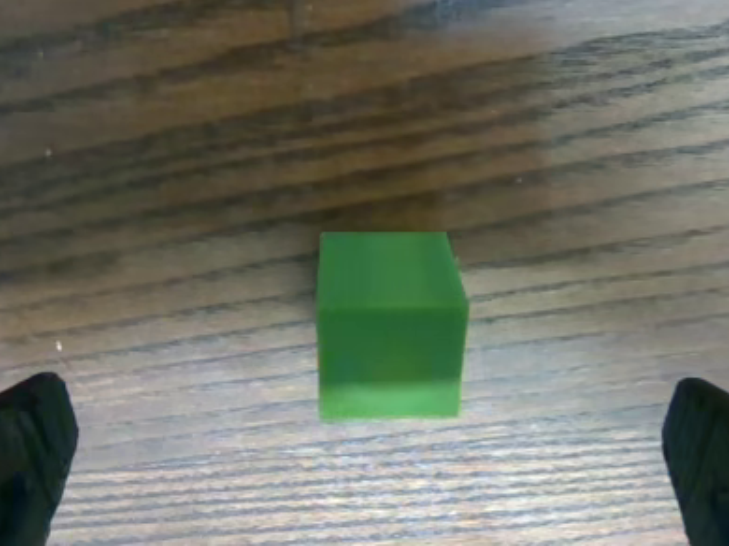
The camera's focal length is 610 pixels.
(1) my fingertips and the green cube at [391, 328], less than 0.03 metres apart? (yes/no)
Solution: yes
